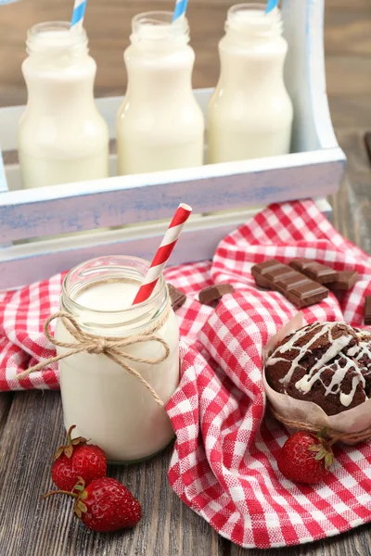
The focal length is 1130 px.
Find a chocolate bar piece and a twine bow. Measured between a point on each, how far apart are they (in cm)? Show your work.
Chocolate bar piece: at (288, 283), depth ≈ 83.6 cm
Twine bow: at (104, 347), depth ≈ 67.3 cm
Gap across the image ≈ 13.0 cm
Depth gap = 83.6 - 67.3 = 16.3 cm
Straight-line distance = sqrt(gap across the image^2 + depth gap^2) = sqrt(13.0^2 + 16.3^2) = 20.8 cm
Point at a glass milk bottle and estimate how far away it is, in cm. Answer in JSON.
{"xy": [103, 376], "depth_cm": 68.9}
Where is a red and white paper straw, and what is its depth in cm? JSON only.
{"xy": [163, 253], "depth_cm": 68.7}
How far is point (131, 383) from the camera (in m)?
0.69
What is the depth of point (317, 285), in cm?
83.2
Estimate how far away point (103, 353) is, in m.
0.68
